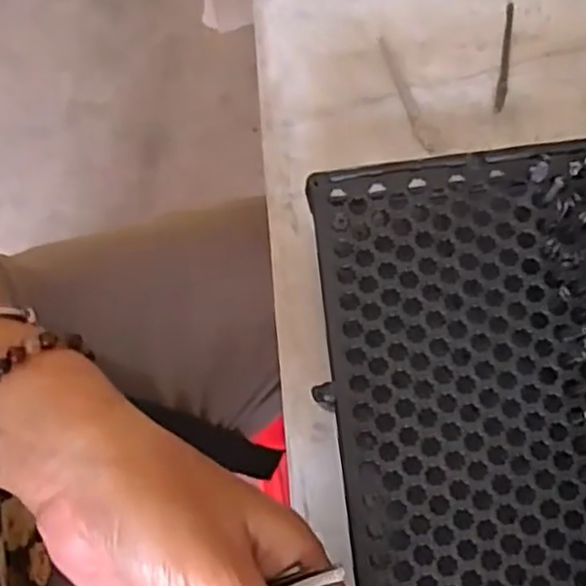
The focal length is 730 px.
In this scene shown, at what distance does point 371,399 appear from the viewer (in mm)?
296

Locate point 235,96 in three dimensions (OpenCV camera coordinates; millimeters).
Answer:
(-76, -274, 1057)

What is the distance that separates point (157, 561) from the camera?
23.3cm

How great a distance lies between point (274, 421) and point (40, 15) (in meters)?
0.946

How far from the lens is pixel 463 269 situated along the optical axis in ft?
1.003

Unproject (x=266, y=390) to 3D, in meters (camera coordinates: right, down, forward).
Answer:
(-0.016, 0.067, 0.493)

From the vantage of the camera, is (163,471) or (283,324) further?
(283,324)

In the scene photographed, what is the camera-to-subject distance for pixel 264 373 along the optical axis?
0.494 meters

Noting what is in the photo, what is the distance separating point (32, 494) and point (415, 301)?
0.529 ft

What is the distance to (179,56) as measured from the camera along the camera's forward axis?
113.5 cm

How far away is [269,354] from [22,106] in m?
0.865

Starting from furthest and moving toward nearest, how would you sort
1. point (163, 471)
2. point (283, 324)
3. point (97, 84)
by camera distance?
point (97, 84) > point (283, 324) > point (163, 471)

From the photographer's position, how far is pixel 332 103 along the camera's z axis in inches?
15.79

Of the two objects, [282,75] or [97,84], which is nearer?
[282,75]

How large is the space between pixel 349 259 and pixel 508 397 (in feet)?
0.289

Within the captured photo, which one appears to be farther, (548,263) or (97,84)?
(97,84)

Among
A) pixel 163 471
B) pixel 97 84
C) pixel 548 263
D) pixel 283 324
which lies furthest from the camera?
pixel 97 84

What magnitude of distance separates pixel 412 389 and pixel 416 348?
1.7 centimetres

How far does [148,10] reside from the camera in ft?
3.806

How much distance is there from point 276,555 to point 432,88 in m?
0.262

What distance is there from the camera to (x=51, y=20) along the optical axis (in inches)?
46.83

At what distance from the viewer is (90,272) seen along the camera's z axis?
1.624 feet

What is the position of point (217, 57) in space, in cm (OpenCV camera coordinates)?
(-10.4, -33.5, 108.6)
